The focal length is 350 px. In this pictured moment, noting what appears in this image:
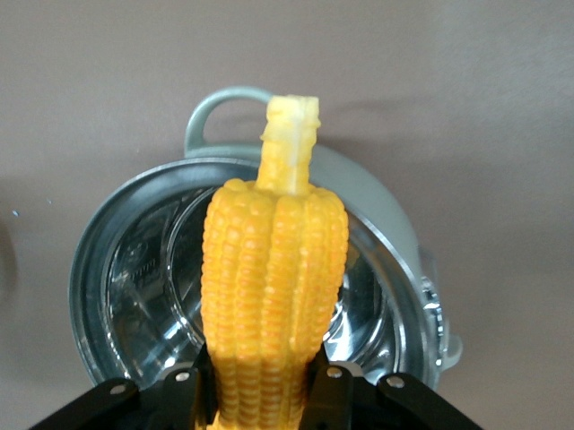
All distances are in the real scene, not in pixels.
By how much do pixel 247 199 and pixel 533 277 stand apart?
0.29 metres

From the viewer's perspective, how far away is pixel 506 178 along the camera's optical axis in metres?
0.27

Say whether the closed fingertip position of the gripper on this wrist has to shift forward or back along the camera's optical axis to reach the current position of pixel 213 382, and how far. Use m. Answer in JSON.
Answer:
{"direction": "back", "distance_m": 0.036}

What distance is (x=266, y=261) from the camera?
4.18 inches

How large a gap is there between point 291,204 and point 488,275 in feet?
0.85

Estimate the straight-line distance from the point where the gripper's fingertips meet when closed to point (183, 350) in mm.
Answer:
155

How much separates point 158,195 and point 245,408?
12.8 centimetres

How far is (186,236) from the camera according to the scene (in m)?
0.29

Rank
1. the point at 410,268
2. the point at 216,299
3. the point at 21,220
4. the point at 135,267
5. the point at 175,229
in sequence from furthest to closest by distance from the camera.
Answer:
1. the point at 21,220
2. the point at 175,229
3. the point at 135,267
4. the point at 410,268
5. the point at 216,299

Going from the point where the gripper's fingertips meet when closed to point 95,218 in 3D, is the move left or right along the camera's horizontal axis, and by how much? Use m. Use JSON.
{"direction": "left", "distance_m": 0.106}

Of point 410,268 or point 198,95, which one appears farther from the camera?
point 198,95

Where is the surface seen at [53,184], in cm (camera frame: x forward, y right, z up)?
(37.6, -25.8, 3.5)

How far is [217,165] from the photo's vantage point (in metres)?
0.18

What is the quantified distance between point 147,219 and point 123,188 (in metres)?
0.04

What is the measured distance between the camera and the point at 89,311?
0.24 meters

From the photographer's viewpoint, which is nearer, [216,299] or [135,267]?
[216,299]

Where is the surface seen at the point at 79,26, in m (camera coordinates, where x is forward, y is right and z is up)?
(0.320, -0.196, 0.177)

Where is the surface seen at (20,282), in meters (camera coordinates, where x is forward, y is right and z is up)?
(0.429, -0.336, -0.083)

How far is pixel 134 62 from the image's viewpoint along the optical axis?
31.7cm

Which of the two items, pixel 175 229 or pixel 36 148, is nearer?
pixel 175 229

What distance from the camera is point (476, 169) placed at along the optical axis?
276 mm

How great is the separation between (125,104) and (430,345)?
327mm

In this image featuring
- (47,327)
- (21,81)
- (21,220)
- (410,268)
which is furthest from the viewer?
(47,327)

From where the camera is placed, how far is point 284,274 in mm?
106

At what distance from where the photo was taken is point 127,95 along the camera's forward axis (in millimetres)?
327

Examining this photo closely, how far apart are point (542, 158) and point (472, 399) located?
231 millimetres

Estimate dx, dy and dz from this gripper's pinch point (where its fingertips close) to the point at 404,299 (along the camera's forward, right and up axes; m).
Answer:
(0.016, 0.070, 0.017)
